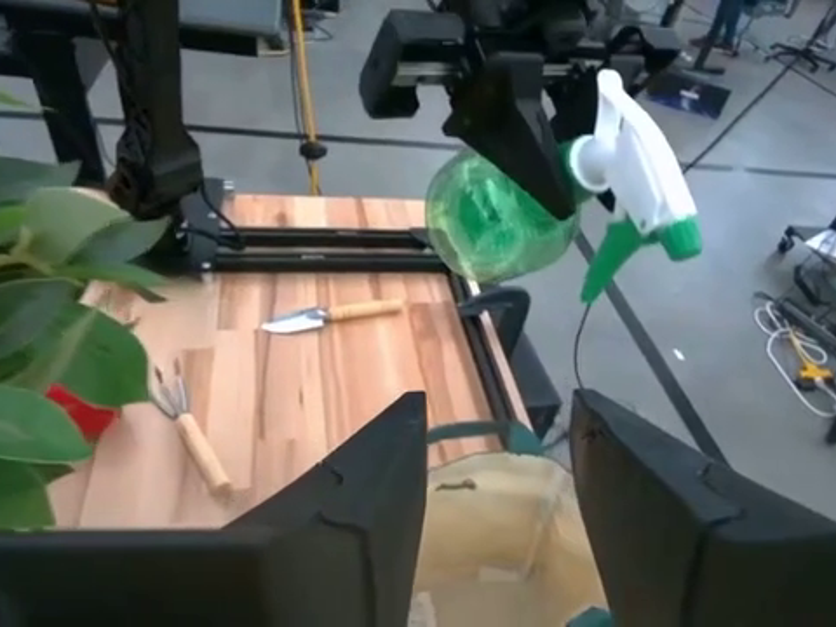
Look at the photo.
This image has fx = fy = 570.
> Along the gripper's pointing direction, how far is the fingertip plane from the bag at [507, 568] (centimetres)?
The axial distance from the jaws to the bag at [507, 568] is 25.5 centimetres.
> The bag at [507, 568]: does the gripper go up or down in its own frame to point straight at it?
To aim directly at the bag at [507, 568], the end effector must shift, in its own frame, down.
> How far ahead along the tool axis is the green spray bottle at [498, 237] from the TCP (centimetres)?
Depth-wise, along the approach, the green spray bottle at [498, 237] lies in front of the fingers by 21.9 centimetres.
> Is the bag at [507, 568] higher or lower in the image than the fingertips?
In the image, the bag at [507, 568] appears lower than the fingertips.
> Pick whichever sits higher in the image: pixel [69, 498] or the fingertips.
The fingertips are higher in the image.
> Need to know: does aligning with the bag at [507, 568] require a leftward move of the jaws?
nope
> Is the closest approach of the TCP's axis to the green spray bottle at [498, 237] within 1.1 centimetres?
nope
